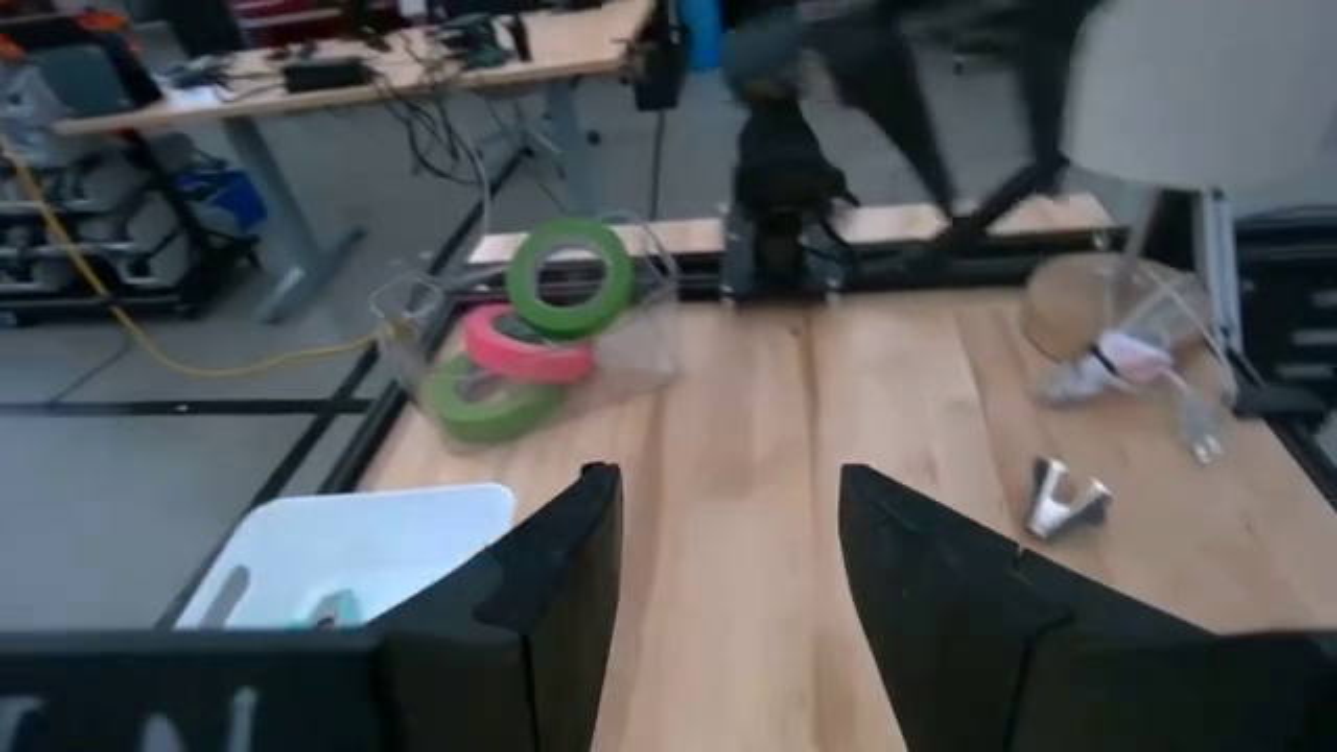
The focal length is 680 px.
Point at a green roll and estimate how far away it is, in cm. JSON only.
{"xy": [569, 322], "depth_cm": 61.8}
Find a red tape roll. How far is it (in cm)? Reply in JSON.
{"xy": [531, 362], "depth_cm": 59.2}
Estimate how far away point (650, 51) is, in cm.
202.5
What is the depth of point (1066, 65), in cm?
24.4
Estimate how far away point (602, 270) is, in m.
0.66
